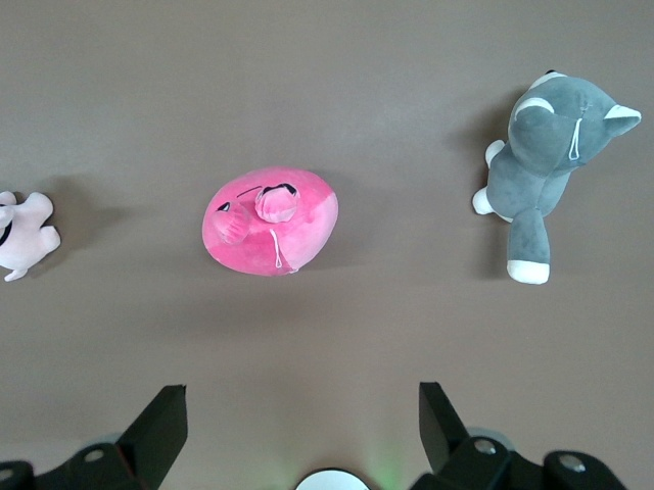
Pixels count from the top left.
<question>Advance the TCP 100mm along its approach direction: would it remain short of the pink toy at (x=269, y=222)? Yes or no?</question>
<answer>Yes</answer>
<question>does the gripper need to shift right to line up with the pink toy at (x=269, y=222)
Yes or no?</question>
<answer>No</answer>
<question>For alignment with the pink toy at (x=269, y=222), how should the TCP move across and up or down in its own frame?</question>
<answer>58mm left, 53mm up</answer>
